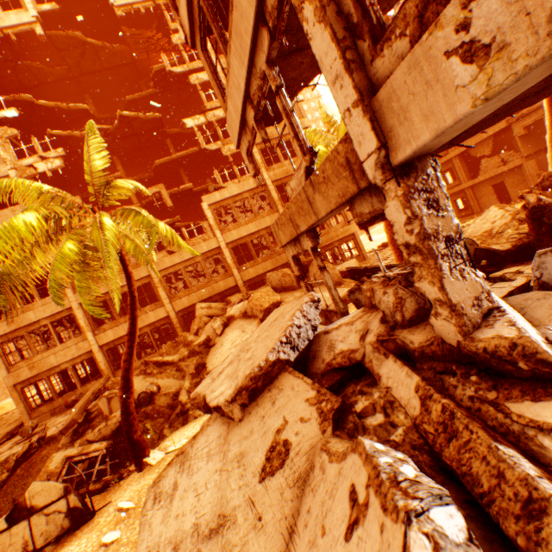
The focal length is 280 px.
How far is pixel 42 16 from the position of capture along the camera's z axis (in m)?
20.7

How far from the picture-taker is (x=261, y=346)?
203 inches

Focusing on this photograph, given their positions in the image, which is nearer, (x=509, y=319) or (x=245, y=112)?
(x=509, y=319)

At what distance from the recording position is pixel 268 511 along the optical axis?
9.39ft

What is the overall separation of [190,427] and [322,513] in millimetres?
7176

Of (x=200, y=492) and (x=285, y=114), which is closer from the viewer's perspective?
(x=200, y=492)

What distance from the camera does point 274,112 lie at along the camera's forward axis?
725 centimetres

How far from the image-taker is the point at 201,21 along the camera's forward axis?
6.54 m

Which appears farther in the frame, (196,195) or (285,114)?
(196,195)

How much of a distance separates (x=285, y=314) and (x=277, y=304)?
26.5 ft

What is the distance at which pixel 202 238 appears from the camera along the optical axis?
64.0 ft

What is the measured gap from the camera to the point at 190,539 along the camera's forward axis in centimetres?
309

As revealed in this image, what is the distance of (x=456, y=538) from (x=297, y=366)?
3616 millimetres

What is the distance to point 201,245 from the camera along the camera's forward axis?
761 inches

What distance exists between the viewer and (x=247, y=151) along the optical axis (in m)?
7.24

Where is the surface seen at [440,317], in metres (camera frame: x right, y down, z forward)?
(1.78, 0.45, 2.99)

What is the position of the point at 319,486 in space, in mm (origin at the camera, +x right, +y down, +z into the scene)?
(399, 1931, 2527)

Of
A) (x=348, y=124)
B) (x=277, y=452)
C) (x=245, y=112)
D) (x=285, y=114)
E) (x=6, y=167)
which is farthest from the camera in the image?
(x=6, y=167)

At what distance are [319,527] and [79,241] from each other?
26.8ft

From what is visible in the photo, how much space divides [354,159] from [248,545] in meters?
4.26

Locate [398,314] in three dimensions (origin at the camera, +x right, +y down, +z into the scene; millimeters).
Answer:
(1645, 517, 3721)

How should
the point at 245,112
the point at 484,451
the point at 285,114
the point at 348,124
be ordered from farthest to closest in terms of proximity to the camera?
the point at 245,112, the point at 285,114, the point at 348,124, the point at 484,451

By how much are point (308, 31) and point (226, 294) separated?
17.5 metres
